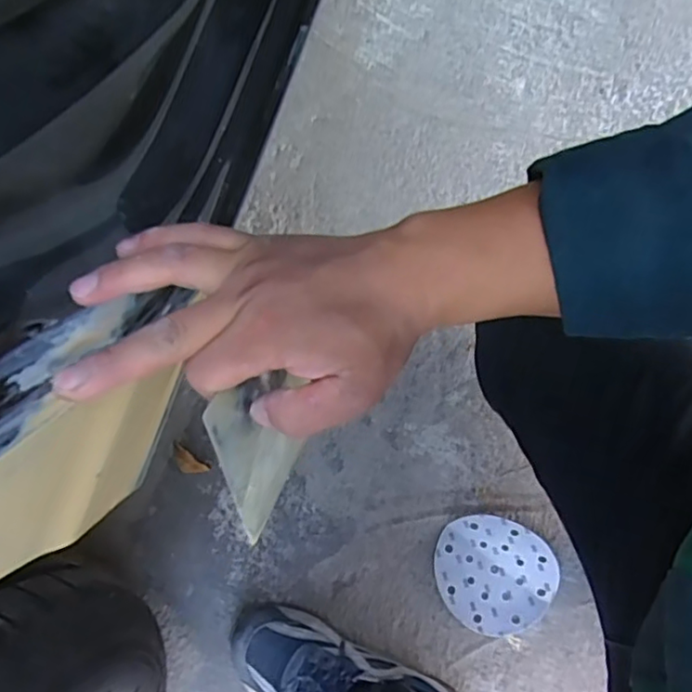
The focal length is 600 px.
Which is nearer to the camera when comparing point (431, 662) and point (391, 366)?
point (391, 366)

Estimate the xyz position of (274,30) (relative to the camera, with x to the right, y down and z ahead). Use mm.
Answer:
(-63, -278, 538)

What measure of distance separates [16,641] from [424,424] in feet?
1.69

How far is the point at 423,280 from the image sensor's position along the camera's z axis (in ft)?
0.98

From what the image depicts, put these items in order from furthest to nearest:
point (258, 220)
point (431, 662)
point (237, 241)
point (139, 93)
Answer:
point (258, 220) → point (431, 662) → point (139, 93) → point (237, 241)

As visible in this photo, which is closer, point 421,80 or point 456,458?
point 456,458

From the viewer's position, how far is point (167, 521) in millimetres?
726

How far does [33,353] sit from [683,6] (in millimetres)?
1050

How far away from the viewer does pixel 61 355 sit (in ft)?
0.94

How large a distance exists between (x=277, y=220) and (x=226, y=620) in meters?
0.51

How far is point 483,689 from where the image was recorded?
0.68 metres

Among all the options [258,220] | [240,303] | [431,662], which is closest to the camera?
[240,303]

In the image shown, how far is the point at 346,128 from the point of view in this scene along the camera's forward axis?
0.87 meters

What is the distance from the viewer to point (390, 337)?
0.973 ft

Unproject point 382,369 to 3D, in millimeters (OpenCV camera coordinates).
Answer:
(18, 11, 293)

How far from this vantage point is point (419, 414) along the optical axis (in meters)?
0.76

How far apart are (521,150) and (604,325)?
23.41 inches

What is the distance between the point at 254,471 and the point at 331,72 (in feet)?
2.44

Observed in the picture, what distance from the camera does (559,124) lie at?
864 mm

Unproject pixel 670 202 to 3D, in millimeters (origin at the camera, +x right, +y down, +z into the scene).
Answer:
(154, -68, 284)

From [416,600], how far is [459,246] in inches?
20.91

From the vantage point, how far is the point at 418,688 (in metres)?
0.59

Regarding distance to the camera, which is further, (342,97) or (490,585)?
(342,97)
